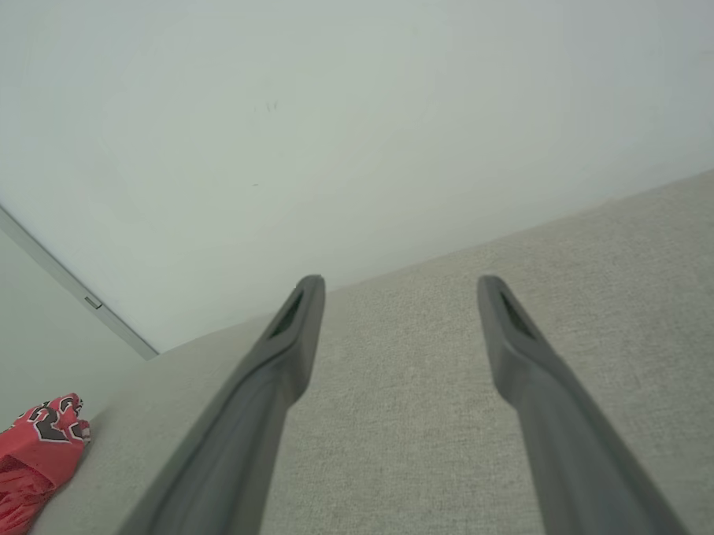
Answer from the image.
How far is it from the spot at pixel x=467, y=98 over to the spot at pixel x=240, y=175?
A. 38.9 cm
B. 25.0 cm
A
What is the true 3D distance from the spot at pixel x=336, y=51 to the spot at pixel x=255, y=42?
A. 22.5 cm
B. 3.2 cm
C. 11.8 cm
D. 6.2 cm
C
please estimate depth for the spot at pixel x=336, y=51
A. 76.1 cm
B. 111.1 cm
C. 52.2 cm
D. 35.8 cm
C
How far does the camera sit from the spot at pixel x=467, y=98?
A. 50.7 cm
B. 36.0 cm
A
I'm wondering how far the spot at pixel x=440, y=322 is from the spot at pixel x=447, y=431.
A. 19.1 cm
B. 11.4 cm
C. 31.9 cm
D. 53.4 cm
B
